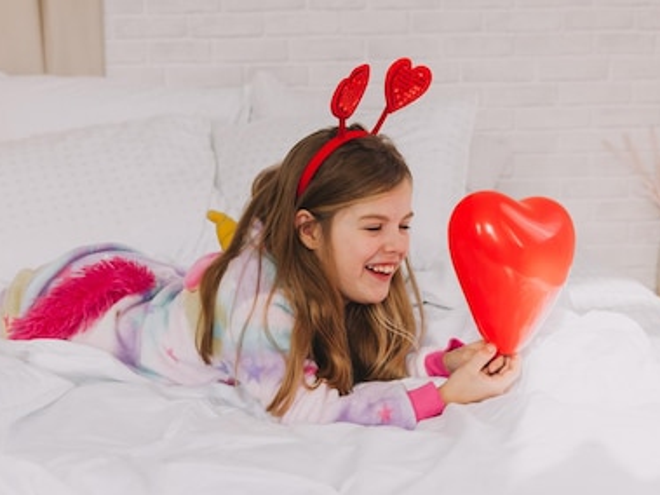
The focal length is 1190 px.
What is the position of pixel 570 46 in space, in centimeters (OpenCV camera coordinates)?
(69, -58, 339)

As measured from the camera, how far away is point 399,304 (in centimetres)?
185

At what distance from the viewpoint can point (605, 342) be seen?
1.61 meters

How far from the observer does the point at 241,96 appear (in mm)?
2846

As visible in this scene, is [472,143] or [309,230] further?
[472,143]

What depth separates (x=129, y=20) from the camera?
3326 mm

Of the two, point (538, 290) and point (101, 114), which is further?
point (101, 114)

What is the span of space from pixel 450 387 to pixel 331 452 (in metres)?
0.28

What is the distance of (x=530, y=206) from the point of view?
5.15 ft

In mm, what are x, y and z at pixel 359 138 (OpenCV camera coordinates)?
(43, -159, 1738)

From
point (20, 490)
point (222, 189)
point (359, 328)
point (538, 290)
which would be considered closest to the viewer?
point (20, 490)

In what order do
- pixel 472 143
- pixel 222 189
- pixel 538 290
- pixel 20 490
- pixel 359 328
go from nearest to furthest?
pixel 20 490
pixel 538 290
pixel 359 328
pixel 222 189
pixel 472 143

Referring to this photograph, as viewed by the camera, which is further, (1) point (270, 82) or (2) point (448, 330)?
(1) point (270, 82)

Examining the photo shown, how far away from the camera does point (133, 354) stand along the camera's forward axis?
1804 mm

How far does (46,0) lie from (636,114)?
1.69 metres

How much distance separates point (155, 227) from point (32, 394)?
2.72ft

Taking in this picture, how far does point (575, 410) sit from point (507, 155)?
1.78m

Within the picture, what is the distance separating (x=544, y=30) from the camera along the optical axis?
3375mm

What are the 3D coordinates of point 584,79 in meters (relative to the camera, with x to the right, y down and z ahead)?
(0.73, -0.49, 3.41)

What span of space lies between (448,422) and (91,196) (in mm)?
1162

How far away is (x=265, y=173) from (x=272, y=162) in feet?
2.04

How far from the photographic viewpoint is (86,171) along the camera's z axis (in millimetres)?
2438

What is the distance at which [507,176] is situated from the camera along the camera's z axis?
344 cm
